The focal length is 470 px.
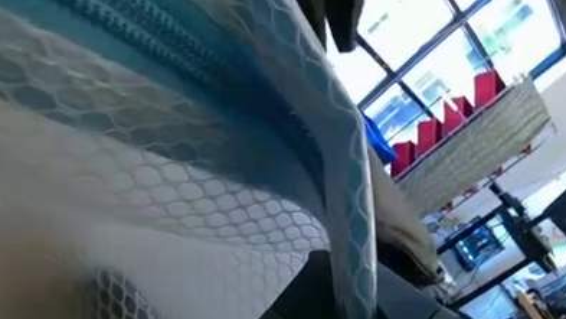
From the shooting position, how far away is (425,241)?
617 millimetres

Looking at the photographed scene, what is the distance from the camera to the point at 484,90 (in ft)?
14.129

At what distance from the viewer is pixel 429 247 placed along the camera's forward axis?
0.626 metres

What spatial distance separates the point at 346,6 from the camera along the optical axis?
31.2cm

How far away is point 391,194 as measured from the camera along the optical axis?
0.600 meters

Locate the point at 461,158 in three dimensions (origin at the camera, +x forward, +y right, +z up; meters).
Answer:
(4.307, 1.670, 0.012)

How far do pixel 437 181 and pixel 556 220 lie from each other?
117.6 cm

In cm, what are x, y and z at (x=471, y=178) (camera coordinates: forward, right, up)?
(440.0, 180.9, -18.1)

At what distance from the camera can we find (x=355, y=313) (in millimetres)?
81

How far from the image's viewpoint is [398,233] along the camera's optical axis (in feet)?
1.866

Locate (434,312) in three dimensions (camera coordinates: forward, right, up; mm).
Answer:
(70, 23, -24)

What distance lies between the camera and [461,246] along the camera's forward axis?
398.4cm

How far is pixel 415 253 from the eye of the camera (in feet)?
1.908
